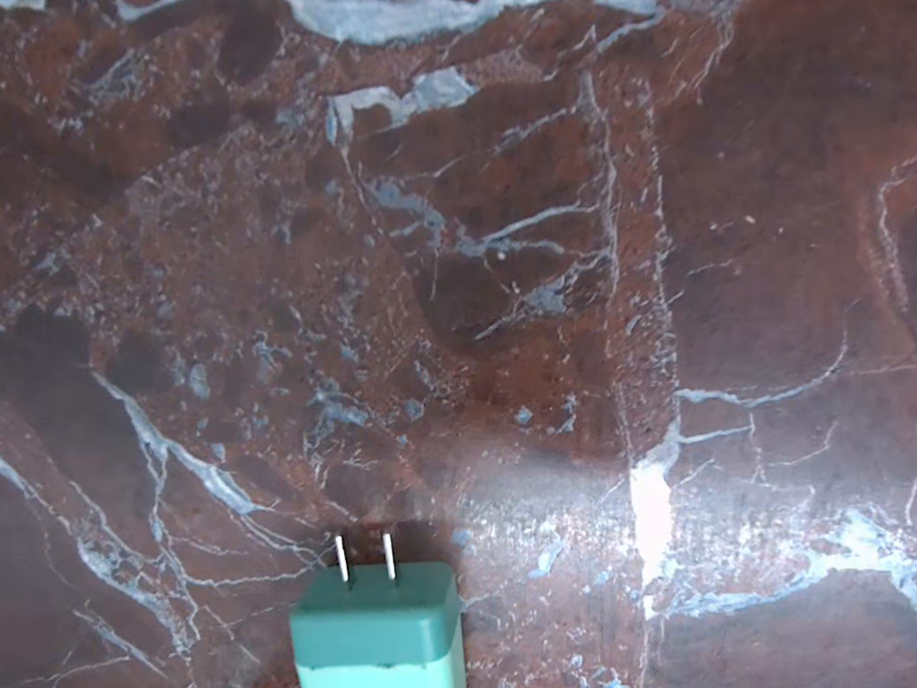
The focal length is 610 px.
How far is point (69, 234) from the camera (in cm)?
16.0
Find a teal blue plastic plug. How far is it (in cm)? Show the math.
Pixel: (377, 634)
Endpoints: (295, 658), (461, 645)
Size in the image = √((461 - 295)² + (658 - 645)²) = 167 px
Actual size ≈ 4.2 cm
Distance from the camera = focal length × actual size / size in the image = 610 × 4.2 / 167 = 15.3 cm
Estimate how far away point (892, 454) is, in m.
0.16
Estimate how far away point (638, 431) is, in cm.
16.3
